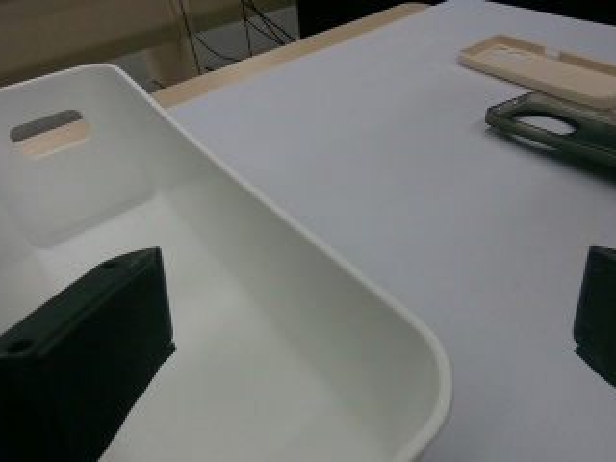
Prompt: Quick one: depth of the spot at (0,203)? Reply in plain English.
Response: Judging by eye, the spot at (0,203) is 260 millimeters from the camera.

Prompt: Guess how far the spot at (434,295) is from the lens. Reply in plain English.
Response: The distance between the lens and the spot at (434,295) is 230 millimeters.

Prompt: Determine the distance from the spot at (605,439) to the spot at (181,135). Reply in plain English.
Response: The spot at (181,135) lies at a distance from the spot at (605,439) of about 229 millimeters.

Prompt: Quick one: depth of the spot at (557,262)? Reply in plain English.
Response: Judging by eye, the spot at (557,262) is 239 millimeters from the camera.

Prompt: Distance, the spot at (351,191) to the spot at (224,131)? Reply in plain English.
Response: The spot at (351,191) and the spot at (224,131) sit about 146 millimeters from each other.

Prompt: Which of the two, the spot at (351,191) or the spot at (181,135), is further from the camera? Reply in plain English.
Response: Comparing the spot at (181,135) and the spot at (351,191), the more distant object is the spot at (351,191).

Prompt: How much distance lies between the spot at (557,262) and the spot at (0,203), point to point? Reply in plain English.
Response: In the real scene, the spot at (557,262) and the spot at (0,203) are separated by 333 millimeters, point to point.

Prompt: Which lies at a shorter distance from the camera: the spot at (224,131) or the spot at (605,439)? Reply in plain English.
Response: Between the spot at (224,131) and the spot at (605,439), the one more in the foreground is the spot at (605,439).

